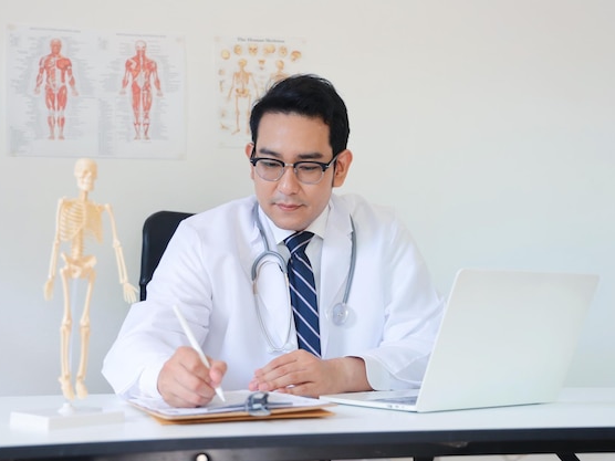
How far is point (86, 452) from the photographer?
1.16m

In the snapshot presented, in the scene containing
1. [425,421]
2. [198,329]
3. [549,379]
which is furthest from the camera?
[198,329]

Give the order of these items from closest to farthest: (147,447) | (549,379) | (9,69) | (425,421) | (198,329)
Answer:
(147,447)
(425,421)
(549,379)
(198,329)
(9,69)

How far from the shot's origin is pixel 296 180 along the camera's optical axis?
2193 mm

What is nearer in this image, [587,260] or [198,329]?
[198,329]

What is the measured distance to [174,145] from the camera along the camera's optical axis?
2.97 meters

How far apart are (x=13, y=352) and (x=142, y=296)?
0.55m

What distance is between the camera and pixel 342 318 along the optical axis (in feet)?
7.22

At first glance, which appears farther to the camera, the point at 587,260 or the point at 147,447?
the point at 587,260

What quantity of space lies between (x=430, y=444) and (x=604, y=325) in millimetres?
2225

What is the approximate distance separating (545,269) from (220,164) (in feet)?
4.11

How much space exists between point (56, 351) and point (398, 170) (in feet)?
4.34

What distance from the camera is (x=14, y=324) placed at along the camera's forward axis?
2.84 meters

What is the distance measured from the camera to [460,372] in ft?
4.95

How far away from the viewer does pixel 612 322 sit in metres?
3.33

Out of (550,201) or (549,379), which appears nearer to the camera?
(549,379)

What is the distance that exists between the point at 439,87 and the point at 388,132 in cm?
25

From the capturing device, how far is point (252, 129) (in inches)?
91.6

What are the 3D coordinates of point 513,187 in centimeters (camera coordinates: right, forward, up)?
(75, 326, 16)

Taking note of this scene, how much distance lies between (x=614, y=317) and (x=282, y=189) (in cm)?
173

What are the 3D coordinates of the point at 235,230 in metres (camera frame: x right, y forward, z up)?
(-0.19, 2.28, 0.00)

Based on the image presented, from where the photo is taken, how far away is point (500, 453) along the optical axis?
1354 mm

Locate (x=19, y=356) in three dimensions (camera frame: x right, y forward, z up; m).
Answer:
(-0.93, 2.84, -0.41)
